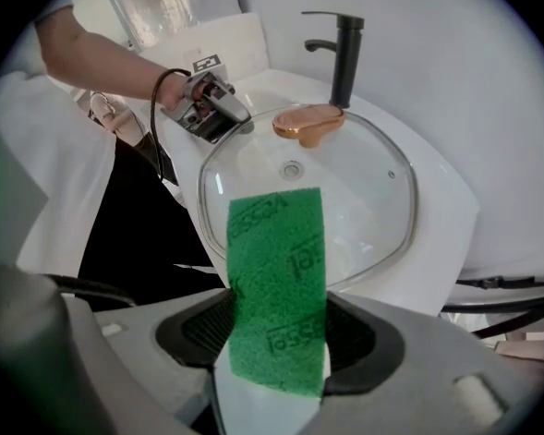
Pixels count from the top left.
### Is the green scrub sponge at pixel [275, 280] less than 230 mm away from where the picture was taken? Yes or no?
yes

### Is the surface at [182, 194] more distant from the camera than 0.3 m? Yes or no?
no

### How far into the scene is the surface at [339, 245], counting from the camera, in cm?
23.8 cm

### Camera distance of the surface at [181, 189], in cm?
20.4 cm

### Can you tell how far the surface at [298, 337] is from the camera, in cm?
8.7 cm

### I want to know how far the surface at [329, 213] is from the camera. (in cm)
27.0 cm

